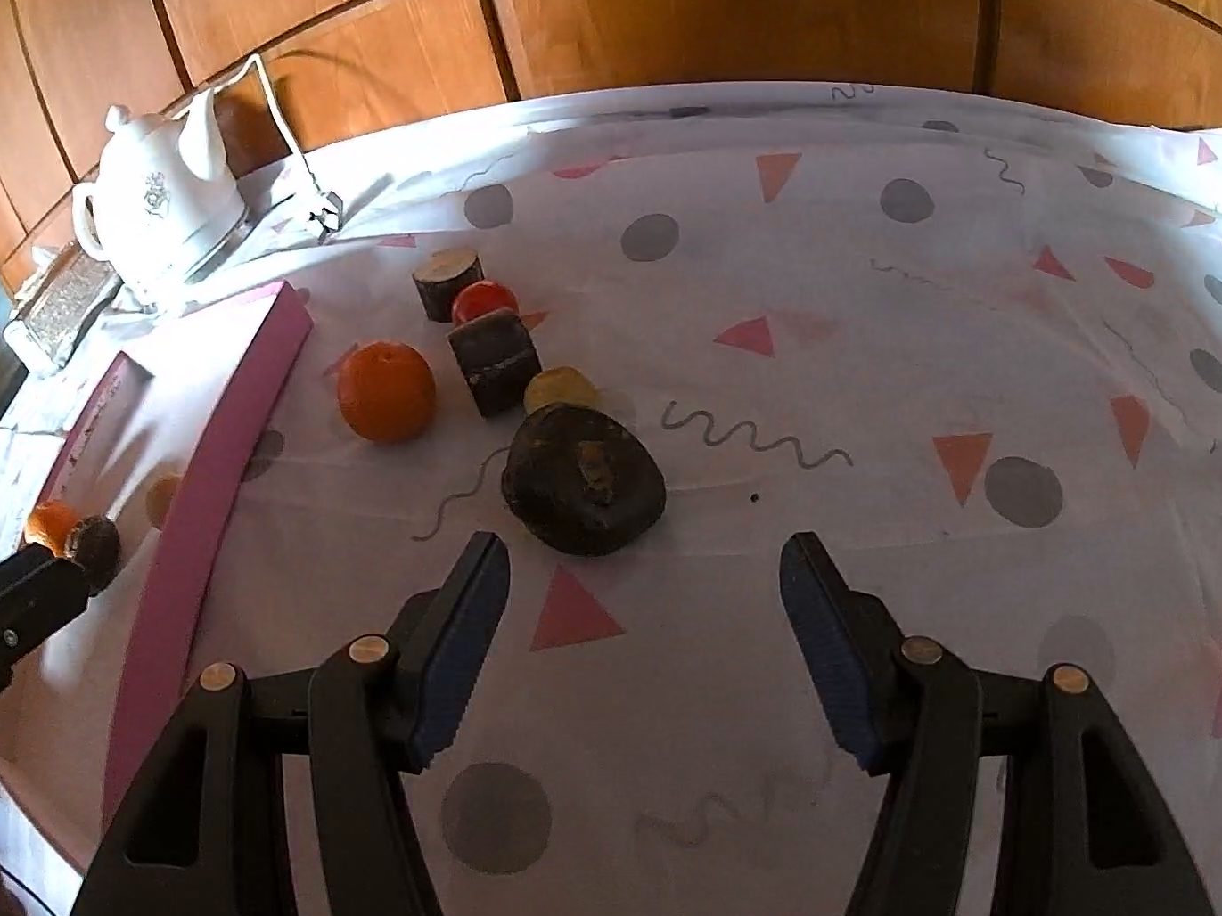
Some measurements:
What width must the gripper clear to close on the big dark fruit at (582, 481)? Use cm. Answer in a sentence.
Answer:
To fit around the big dark fruit at (582, 481), the fingers should spread 4.7 cm.
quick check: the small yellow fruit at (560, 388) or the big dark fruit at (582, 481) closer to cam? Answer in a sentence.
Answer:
Of the big dark fruit at (582, 481) and the small yellow fruit at (560, 388), the one nearer the lens is the big dark fruit.
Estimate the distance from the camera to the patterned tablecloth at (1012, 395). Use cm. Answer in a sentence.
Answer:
The patterned tablecloth at (1012, 395) sits 17.7 cm from the camera.
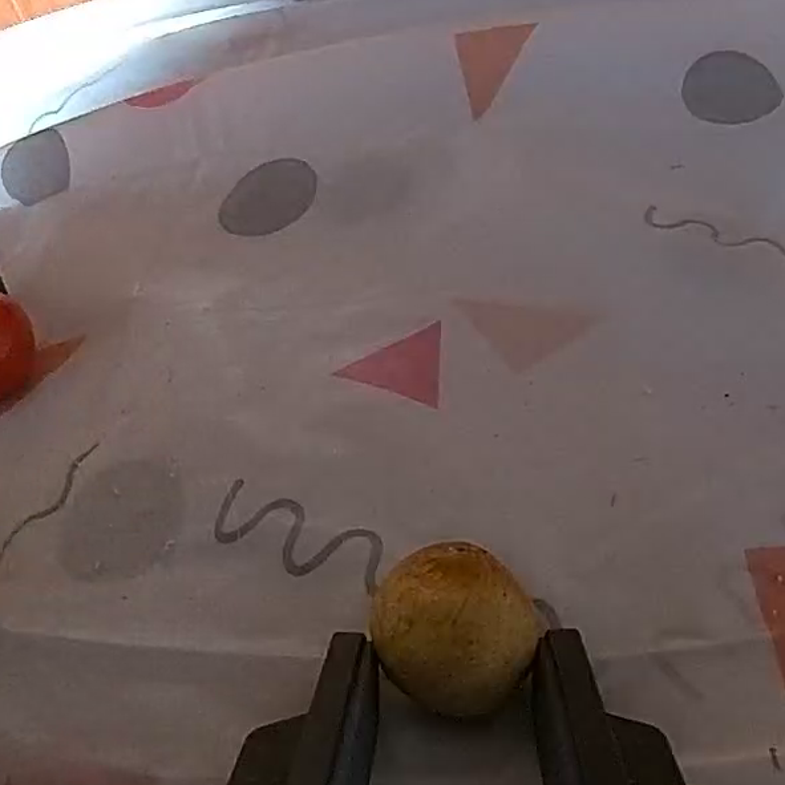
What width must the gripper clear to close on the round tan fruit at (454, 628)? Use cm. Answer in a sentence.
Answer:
To fit around the round tan fruit at (454, 628), the fingers should spread 2.6 cm.
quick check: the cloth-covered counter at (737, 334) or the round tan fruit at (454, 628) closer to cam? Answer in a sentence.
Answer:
Of the round tan fruit at (454, 628) and the cloth-covered counter at (737, 334), the one nearer the lens is the round tan fruit.
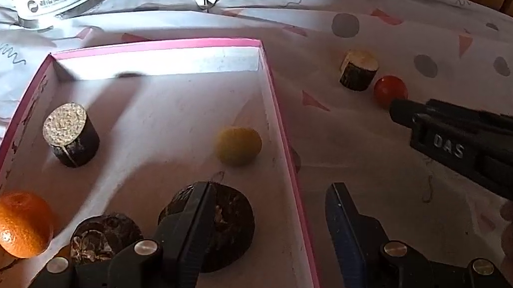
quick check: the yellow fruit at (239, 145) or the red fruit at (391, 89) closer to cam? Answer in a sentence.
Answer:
Of the red fruit at (391, 89) and the yellow fruit at (239, 145), the one nearer the lens is the yellow fruit.
